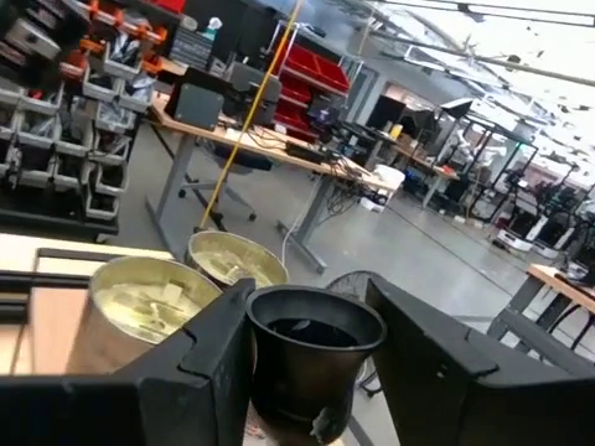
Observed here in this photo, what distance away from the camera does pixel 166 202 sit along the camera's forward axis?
8.537 ft

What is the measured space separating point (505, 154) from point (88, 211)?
5378 millimetres

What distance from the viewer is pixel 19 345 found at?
40.4cm

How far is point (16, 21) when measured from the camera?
189mm

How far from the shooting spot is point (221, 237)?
0.304 meters

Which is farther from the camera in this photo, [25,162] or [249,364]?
[25,162]

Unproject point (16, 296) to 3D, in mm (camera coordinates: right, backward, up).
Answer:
(-328, -441, -86)

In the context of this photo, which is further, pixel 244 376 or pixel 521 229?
pixel 521 229

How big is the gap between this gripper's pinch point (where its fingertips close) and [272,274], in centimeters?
18.7

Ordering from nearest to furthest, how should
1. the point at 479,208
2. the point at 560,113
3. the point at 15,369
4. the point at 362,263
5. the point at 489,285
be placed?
the point at 15,369
the point at 362,263
the point at 489,285
the point at 560,113
the point at 479,208

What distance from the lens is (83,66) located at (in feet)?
5.928

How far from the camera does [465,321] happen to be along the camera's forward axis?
3.445 m

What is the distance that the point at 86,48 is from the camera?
178.9 cm

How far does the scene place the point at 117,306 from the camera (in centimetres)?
20.9

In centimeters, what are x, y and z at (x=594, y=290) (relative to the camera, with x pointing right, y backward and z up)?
(164.0, -230.2, -37.5)

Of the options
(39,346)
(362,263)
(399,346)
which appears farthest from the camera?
(362,263)

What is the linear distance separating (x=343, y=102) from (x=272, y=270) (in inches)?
216.81

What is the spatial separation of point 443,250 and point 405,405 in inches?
212.21

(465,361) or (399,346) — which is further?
(399,346)

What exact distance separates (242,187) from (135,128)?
6.400ft

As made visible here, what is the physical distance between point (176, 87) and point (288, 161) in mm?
781

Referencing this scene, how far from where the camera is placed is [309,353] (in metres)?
0.079

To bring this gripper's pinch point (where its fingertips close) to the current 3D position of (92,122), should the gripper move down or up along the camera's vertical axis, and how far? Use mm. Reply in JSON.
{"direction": "up", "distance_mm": 524}

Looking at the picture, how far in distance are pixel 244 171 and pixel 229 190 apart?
55.1cm

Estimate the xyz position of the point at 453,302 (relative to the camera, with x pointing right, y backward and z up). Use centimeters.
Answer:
(140.2, -370.2, -72.5)

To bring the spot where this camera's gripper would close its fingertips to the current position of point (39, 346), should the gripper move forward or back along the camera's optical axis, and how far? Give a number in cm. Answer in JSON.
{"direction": "forward", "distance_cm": 13.7}

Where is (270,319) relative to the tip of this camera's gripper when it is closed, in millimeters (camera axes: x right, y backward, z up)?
(-10, 12, -4)
